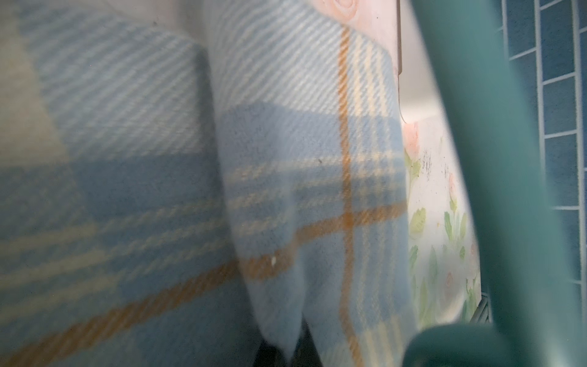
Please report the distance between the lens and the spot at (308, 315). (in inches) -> Roughly 3.8 inches.
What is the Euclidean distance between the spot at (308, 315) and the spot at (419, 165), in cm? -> ~22.8 centimetres
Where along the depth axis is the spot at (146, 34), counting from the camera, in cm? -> Its depth is about 6.4 centimetres.
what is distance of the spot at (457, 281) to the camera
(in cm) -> Roughly 34.6 centimetres from the viewpoint.
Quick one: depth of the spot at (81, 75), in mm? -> Its depth is about 53 millimetres.
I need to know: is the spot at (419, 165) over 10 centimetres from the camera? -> yes
